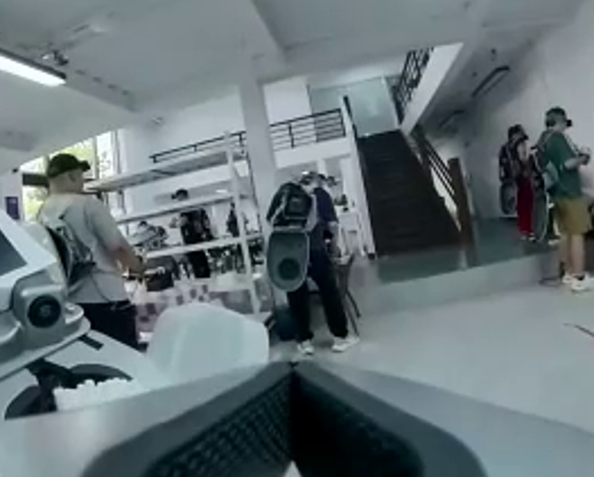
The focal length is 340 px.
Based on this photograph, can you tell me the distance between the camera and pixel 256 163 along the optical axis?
3460 millimetres

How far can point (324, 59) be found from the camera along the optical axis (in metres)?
3.180

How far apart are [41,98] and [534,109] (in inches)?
241.13

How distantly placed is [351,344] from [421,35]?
3.058 m

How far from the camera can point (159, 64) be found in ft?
9.889

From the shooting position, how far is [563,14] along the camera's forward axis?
2693mm

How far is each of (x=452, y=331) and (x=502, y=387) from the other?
3.092ft

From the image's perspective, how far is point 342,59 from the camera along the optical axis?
3176mm

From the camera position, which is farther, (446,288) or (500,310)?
(446,288)

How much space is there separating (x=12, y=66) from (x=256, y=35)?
202.0 centimetres

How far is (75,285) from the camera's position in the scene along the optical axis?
1.549m

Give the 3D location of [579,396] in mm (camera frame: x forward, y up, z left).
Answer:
(1351, -824, -1380)

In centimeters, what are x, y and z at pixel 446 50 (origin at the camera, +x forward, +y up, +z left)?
(359.3, 226.6, -184.8)

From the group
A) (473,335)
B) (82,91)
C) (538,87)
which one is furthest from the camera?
(538,87)

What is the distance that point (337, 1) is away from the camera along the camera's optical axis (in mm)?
2507

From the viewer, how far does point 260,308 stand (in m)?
3.494

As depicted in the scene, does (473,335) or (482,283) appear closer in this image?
(473,335)

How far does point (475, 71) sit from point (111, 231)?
5.144m

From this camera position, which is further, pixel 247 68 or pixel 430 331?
pixel 247 68

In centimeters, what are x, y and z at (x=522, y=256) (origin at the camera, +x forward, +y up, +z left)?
(315.3, -23.4, -231.5)

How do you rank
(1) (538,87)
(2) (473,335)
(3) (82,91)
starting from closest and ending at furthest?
(2) (473,335)
(3) (82,91)
(1) (538,87)

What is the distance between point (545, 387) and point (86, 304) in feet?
7.916

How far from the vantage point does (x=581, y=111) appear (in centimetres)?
299.2
